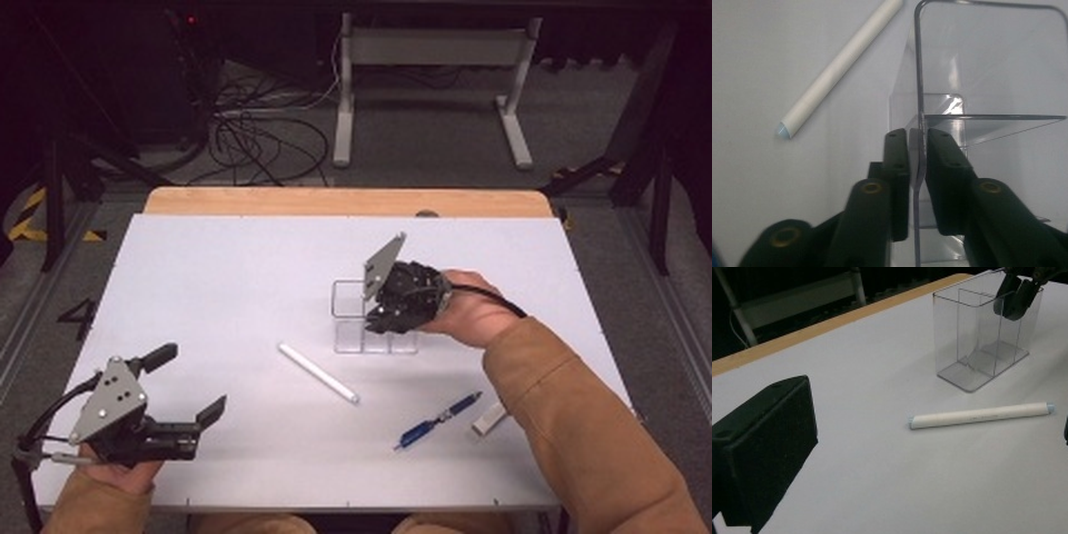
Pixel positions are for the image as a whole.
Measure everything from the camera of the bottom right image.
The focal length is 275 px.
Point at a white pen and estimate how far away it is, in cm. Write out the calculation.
Location: (980, 415)
Endpoints: (909, 423), (1053, 408)
Apparent size = √((1053 − 909)² + (423 − 408)²) = 145 px
Actual size ≈ 14.5 cm
Distance from the camera = focal length × actual size / apparent size = 275 × 14.5 / 145 = 27.5 cm
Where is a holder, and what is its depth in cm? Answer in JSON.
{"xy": [980, 337], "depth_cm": 27.3}
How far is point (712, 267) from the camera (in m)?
1.354
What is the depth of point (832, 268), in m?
2.123
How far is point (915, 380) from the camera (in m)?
0.342
